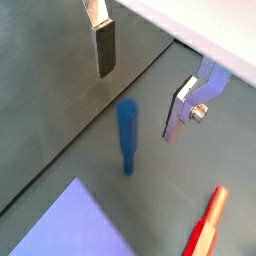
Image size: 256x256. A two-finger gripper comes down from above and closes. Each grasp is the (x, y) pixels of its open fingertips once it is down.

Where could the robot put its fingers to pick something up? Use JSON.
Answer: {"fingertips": [[109, 133], [147, 131]]}

